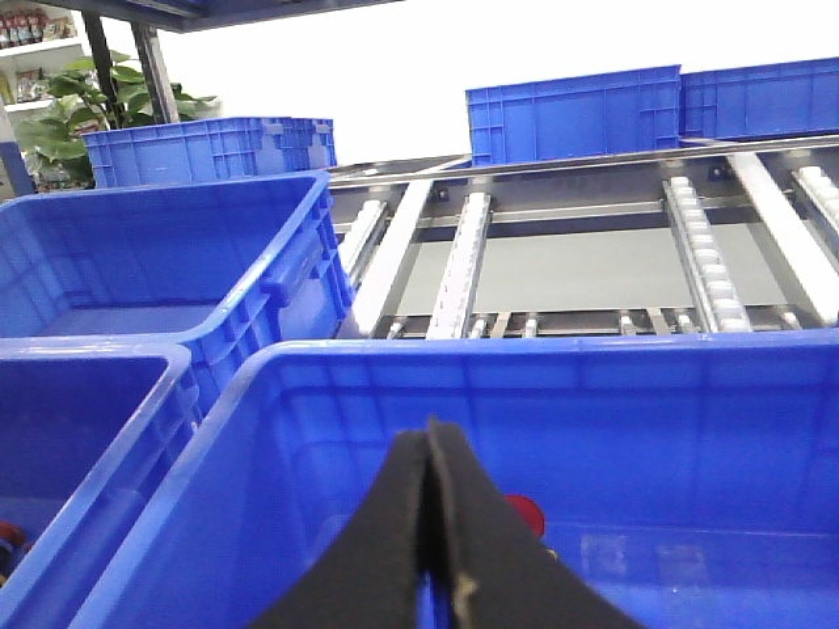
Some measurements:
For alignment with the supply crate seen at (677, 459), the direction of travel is right.
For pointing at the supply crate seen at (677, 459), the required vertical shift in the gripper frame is down.
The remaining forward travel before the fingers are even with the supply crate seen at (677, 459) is 24.4 centimetres.
